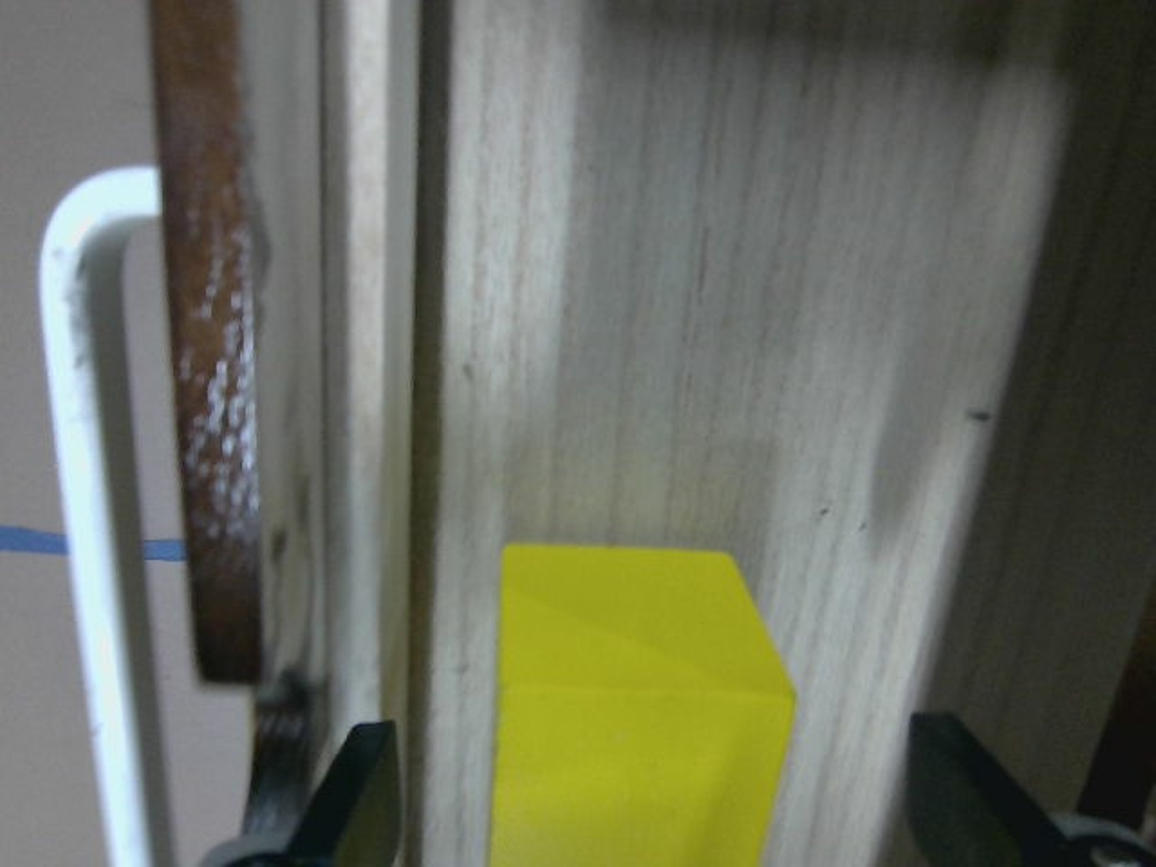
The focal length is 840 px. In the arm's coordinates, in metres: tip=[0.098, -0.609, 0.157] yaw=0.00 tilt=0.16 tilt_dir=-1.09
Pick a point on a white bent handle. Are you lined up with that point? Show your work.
White bent handle: at (94, 221)
Spot straight below the gripper: (647, 737)
Error right in the picture ~ -0.085 m
Error up in the picture ~ 0.097 m
Picture right, in the arm's axes = (cos(yaw), sin(yaw)) = (cos(0.00), sin(0.00)) = (1.000, 0.000)
Picture up, in the arm's axes = (-sin(yaw), cos(yaw)) = (0.000, 1.000)
Move = error right * picture right + error up * picture up = -0.085 * (1.000, 0.000) + 0.097 * (0.000, 1.000) = (-0.085, 0.097) m
New position = tip + move = (0.098, -0.609) + (-0.085, 0.097) = (0.013, -0.512) m
Length of the move = sqrt((-0.085)**2 + 0.097**2) = 0.129 m
Lined up (within 0.02 m)? 0.129 >= 0.02, so no
